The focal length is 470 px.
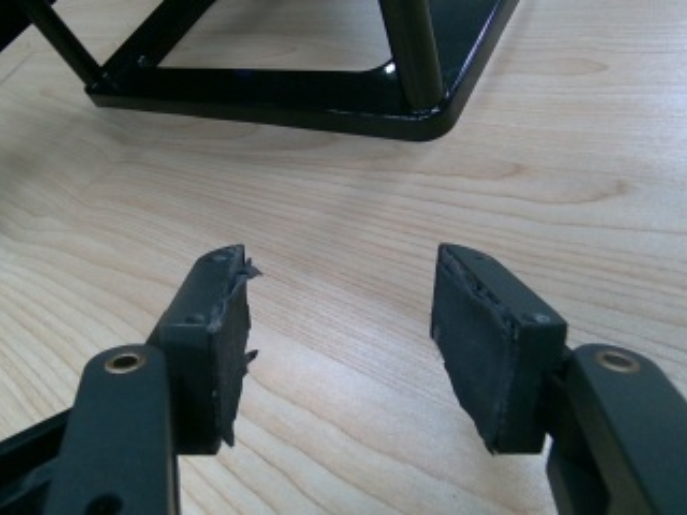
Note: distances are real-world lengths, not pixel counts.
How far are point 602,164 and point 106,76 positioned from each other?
12.12 inches

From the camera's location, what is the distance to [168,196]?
237 millimetres

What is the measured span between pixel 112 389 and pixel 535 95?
0.19 meters

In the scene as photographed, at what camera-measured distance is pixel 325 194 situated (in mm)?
202

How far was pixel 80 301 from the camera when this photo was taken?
214mm

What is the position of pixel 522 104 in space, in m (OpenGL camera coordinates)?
(0.072, 0.062, -0.196)

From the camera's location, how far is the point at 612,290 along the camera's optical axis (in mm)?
144

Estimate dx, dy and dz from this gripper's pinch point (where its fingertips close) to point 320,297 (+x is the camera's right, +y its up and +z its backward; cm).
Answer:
(-0.8, -0.6, -6.1)

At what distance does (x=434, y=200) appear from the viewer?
18.2cm

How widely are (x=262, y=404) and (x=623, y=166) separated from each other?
147 mm

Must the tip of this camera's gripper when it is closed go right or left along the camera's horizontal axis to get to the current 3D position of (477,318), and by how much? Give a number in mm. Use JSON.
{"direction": "right", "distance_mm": 25}

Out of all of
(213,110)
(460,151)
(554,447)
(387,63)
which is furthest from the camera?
(213,110)

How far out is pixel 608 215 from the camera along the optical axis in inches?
6.20

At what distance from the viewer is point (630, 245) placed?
0.15 m

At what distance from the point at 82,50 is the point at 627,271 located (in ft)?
1.09

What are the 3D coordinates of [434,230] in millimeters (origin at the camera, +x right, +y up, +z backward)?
(33, 10, -175)

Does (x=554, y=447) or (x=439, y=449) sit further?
(x=439, y=449)

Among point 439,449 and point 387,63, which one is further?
point 387,63

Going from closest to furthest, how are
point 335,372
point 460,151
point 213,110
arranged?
1. point 335,372
2. point 460,151
3. point 213,110

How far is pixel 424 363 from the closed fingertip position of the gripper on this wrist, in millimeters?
51

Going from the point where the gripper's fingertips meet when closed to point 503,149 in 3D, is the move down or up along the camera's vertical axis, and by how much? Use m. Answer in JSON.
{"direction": "up", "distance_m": 0.050}

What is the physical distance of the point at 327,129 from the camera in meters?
0.22

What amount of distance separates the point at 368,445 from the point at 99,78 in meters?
0.30

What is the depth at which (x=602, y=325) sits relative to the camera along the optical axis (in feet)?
0.46

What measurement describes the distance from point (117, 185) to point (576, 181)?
229mm

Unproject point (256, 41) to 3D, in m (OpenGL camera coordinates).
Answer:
(-0.057, 0.140, -0.297)

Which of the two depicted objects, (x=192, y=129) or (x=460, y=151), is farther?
(x=192, y=129)
